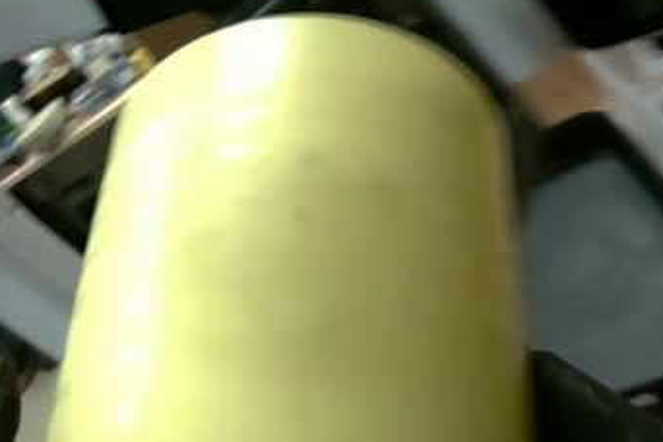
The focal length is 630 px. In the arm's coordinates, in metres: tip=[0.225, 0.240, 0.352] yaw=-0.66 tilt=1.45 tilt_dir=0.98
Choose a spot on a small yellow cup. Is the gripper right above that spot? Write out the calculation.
Small yellow cup: at (293, 249)
Where the gripper would land: (266, 380)
Offset right in the image ≈ 0.017 m
Offset up in the image ≈ -0.001 m
Image right, in the arm's axes = (cos(yaw), sin(yaw)) = (cos(-0.66), sin(-0.66)) = (0.790, -0.613)
Image up, in the arm's axes = (-sin(yaw), cos(yaw)) = (0.613, 0.790)
Move = offset right * image right + offset up * image up = 0.017 * (0.790, -0.613) + (-0.001) * (0.613, 0.790) = (0.013, -0.011) m
Target = tip + move = (0.225, 0.240) + (0.013, -0.011) = (0.238, 0.229) m
Distance to move = sqrt(0.013^2 + (-0.011)^2) = 0.017 m
Lined up (within 0.02 m)? 0.017 < 0.02, so yes
